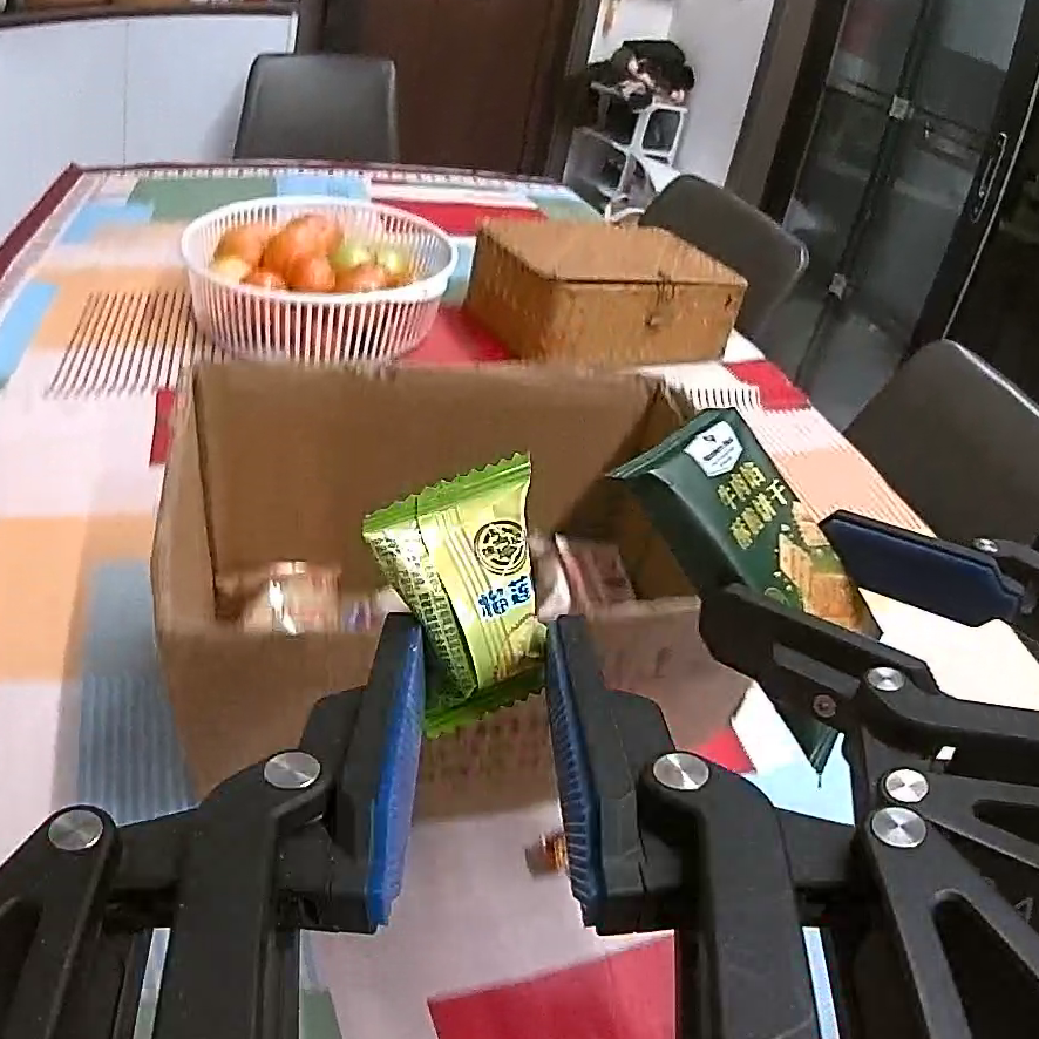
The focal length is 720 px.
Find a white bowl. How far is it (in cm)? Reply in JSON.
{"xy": [248, 320], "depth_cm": 55.9}
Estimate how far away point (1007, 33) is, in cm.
105.0
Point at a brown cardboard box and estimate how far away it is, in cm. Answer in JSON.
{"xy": [280, 457], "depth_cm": 33.1}
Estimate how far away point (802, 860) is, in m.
0.066
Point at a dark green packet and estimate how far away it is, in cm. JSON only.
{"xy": [711, 489], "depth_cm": 16.4}
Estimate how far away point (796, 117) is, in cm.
175.6
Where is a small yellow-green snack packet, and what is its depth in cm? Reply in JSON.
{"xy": [449, 548], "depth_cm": 11.9}
